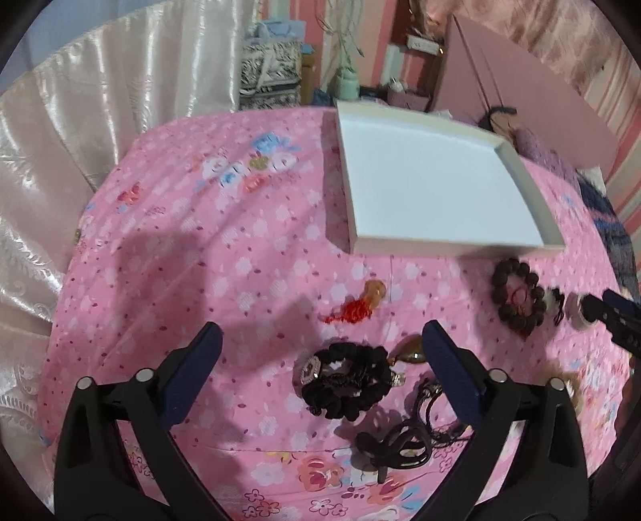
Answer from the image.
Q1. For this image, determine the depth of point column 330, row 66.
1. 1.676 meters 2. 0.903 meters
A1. 2

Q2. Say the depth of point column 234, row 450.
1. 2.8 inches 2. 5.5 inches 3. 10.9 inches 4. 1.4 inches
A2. 2

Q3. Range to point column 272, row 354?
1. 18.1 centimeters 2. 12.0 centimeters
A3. 1

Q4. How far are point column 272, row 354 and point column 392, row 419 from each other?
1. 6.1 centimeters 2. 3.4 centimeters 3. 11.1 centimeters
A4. 3

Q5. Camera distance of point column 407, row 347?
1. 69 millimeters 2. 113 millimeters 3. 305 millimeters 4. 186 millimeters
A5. 4

